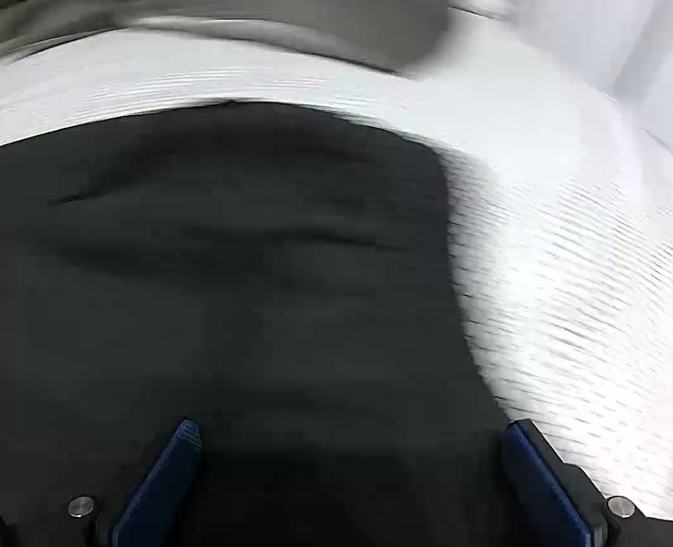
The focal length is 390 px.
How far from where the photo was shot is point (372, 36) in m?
0.431

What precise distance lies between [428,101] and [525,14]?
1445 mm

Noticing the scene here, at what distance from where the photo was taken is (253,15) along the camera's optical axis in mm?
443

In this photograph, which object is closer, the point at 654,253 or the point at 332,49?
the point at 654,253

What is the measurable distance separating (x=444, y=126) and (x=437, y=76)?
12.4cm

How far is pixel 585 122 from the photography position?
0.453 metres

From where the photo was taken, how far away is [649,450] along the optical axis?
0.154 metres

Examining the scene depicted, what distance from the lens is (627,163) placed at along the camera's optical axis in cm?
39.3

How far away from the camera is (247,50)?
1.373ft

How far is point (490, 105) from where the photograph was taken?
0.412 metres

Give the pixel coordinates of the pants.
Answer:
[142,293]

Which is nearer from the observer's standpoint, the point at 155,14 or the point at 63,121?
the point at 63,121

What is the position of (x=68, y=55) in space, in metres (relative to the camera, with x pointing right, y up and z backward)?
(-0.389, 0.330, -0.409)

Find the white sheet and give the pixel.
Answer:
[622,293]

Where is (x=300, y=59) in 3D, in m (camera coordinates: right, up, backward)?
(-0.042, 0.248, -0.407)

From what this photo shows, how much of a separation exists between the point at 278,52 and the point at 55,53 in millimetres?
356

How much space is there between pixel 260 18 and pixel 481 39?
42.9cm

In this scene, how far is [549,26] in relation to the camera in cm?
124.6

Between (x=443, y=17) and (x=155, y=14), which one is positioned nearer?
(x=155, y=14)
